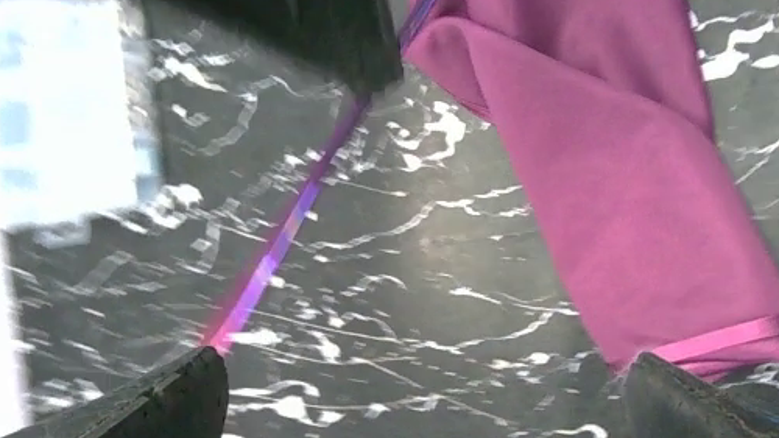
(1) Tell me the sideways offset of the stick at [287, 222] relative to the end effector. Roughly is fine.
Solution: Something like 0.09 metres to the left.
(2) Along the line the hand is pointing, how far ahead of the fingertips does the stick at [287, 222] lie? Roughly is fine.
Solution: The stick at [287, 222]: 0.21 metres.
